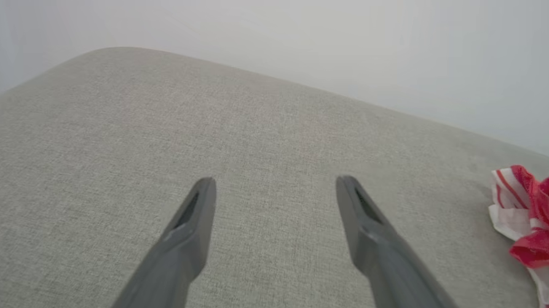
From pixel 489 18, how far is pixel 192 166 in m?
0.614

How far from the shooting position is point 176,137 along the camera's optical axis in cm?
29.1

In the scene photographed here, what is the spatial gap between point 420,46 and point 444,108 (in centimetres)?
15.6

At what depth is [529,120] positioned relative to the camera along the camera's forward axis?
649mm

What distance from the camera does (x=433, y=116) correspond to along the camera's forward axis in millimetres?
661

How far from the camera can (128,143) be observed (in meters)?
0.272

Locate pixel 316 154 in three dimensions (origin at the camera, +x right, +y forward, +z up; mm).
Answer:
(44, 310, -1)

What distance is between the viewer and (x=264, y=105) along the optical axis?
14.92 inches

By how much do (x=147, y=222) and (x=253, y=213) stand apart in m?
0.077

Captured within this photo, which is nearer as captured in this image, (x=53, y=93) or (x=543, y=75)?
(x=53, y=93)

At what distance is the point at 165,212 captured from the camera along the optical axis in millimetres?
221

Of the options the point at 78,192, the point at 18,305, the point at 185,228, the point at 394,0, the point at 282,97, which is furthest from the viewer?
the point at 394,0

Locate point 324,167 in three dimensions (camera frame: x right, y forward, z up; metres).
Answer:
(0.049, 0.295, -0.014)

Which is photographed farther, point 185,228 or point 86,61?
point 86,61

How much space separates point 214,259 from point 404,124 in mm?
343

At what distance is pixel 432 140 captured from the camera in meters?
0.398

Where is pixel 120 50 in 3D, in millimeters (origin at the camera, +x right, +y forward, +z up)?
(-246, 481, 166)

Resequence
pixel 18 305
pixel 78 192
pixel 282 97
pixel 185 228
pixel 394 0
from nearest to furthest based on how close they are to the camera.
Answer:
pixel 185 228
pixel 18 305
pixel 78 192
pixel 282 97
pixel 394 0

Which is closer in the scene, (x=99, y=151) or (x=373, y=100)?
(x=99, y=151)

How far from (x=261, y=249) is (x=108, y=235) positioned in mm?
104

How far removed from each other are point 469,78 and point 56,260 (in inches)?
28.59

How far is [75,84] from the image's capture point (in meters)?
0.351

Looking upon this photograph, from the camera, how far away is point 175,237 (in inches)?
3.06
